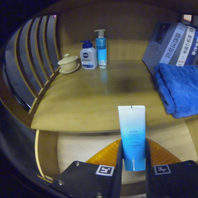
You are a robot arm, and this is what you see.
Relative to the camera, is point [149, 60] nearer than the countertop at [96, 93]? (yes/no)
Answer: No.
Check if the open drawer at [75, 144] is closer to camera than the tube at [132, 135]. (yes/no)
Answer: No.
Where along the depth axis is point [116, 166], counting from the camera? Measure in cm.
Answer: 7.0 centimetres.
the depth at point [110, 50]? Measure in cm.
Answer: 39.4 centimetres.
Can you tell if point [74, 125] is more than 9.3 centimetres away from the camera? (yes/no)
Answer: Yes.
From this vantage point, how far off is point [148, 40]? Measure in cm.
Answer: 32.7 centimetres.
